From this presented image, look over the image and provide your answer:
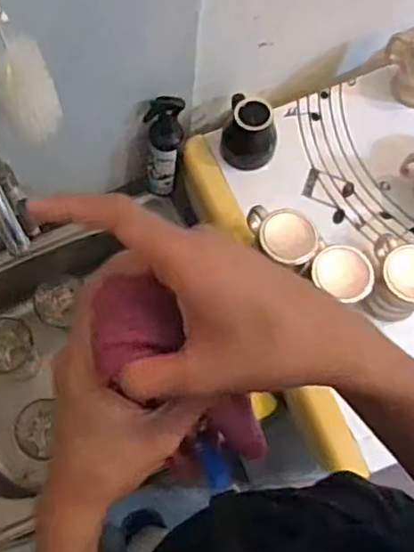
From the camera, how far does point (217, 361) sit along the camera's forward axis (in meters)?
0.283

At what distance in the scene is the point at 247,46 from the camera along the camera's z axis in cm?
80.5

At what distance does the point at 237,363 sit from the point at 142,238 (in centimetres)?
7.5

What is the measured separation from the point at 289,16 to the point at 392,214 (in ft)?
1.353

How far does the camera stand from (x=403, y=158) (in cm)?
86.8

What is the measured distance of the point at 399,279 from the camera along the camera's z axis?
0.726 meters

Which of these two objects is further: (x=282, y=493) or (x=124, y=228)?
(x=282, y=493)

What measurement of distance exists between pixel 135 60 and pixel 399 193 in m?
0.411

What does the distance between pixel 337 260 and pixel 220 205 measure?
203 mm

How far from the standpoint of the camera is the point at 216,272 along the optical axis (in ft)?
0.916

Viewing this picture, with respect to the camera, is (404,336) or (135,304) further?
(404,336)

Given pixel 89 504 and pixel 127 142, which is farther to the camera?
pixel 127 142

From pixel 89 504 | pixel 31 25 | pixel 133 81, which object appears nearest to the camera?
pixel 89 504

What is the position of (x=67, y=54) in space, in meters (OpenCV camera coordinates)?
(-0.158, -0.246, 0.653)

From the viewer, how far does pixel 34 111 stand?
1.901 feet

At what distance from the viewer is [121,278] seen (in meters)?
0.310

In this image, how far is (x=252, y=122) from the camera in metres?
0.805

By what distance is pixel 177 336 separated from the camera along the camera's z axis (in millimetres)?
295

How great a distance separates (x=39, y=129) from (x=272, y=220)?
29.9 centimetres

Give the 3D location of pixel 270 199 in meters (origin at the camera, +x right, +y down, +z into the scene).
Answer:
(0.085, -0.106, 0.858)

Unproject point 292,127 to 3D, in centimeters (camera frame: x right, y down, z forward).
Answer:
(12.0, -21.5, 89.6)

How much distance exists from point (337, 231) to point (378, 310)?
0.414ft

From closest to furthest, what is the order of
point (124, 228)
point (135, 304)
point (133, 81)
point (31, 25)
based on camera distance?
point (124, 228)
point (135, 304)
point (31, 25)
point (133, 81)
